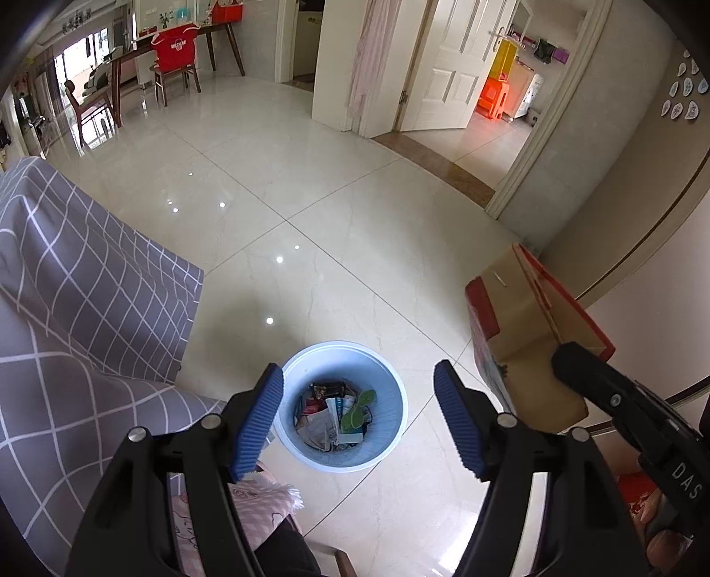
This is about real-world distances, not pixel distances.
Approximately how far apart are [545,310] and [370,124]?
5.100 ft

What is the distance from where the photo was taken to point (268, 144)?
121.2cm

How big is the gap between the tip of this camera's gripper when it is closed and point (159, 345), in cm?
30.4

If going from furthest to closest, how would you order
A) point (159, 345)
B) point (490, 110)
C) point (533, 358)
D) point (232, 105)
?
1. point (490, 110)
2. point (232, 105)
3. point (159, 345)
4. point (533, 358)

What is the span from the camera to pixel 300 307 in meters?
0.782

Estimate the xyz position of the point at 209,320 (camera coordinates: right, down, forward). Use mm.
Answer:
(-429, 67, 710)

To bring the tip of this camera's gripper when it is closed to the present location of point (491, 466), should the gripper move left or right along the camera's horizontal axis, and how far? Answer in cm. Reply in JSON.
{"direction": "right", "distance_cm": 3.8}

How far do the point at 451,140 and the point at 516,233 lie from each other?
3.006ft

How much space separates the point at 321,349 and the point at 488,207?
1.117 meters

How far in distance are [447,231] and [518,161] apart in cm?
46.8

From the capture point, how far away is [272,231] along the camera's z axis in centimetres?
91.2

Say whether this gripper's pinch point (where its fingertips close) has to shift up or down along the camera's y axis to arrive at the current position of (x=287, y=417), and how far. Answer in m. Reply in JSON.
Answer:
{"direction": "down", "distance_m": 0.216}

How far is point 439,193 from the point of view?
1195mm

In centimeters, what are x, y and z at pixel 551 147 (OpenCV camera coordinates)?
(78.1, -60.1, 76.4)

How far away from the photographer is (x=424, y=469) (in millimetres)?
604

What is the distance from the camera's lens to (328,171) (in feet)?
3.744

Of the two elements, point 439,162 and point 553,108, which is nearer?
point 553,108

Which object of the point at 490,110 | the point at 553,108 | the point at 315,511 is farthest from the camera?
the point at 490,110

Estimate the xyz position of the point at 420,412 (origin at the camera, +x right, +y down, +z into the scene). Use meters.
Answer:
(0.171, 0.315, 0.683)

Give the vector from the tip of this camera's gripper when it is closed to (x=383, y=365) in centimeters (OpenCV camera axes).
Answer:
(4.8, 8.7, 34.9)

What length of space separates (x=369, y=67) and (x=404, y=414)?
144.1 cm

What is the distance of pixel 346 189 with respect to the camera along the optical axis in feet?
3.565

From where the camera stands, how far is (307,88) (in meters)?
1.770

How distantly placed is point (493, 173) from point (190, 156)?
1790 millimetres

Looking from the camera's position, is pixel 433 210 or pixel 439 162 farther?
pixel 439 162

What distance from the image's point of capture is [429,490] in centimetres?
57.4

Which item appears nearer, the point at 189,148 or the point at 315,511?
the point at 315,511
